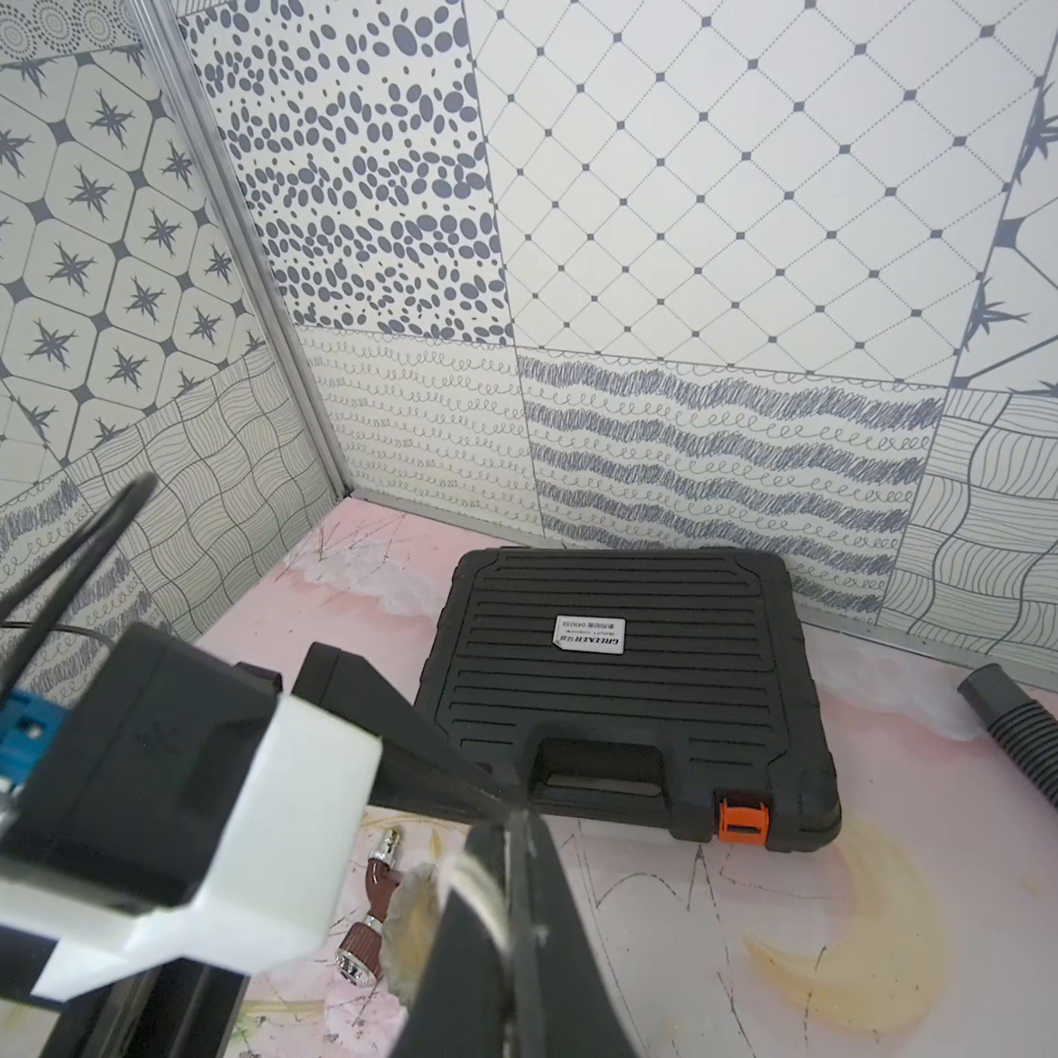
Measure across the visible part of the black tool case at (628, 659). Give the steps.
True size ≈ 26.5 cm
Endpoints: (627, 822), (629, 551)
Size in pixels = √((629 − 627)² + (822 − 551)²) = 271 px
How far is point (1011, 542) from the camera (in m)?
0.529
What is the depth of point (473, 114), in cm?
55.7
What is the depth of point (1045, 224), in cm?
40.0
